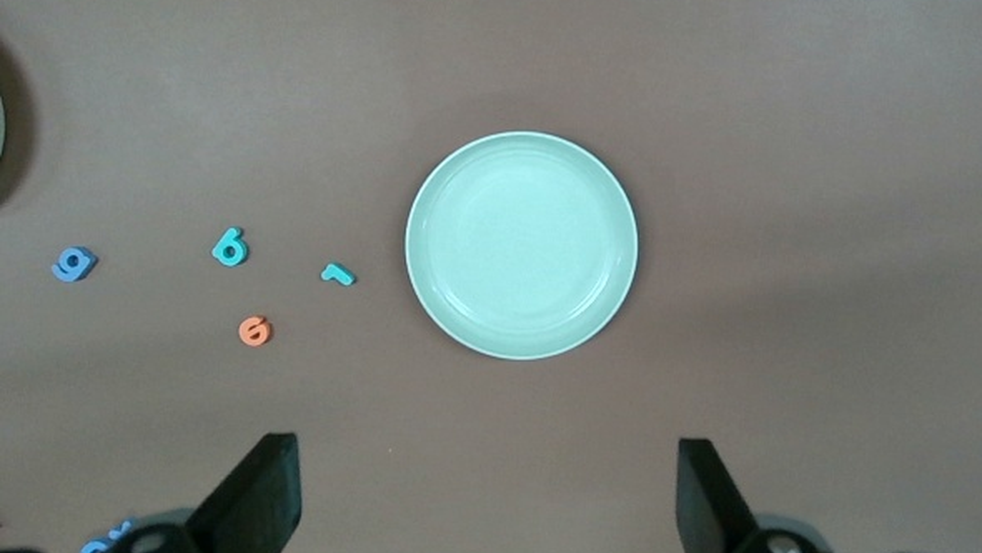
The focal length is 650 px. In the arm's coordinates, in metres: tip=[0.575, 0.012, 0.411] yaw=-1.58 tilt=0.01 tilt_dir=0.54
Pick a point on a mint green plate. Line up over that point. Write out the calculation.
Mint green plate: at (523, 224)
Going straight down, the gripper lands at: (522, 235)
Offset right in the picture ≈ 0.000 m
Offset up in the picture ≈ 0.010 m
Picture right, in the arm's axes = (cos(yaw), sin(yaw)) = (cos(-1.58), sin(-1.58)) = (-0.009, -1.000)
Picture up, in the arm's axes = (-sin(yaw), cos(yaw)) = (1.000, -0.009)
Move = offset right × picture right + offset up × picture up = 0.000 × (-0.009, -1.000) + 0.010 × (1.000, -0.009) = (0.010, 0.000) m
Target = tip + move = (0.575, 0.012) + (0.010, 0.000) = (0.585, 0.012) m
Length of the move = √(0.010² + 0.000²) = 0.010 m
Lined up before the move (within 0.02 m)? 0.010 < 0.02, so yes
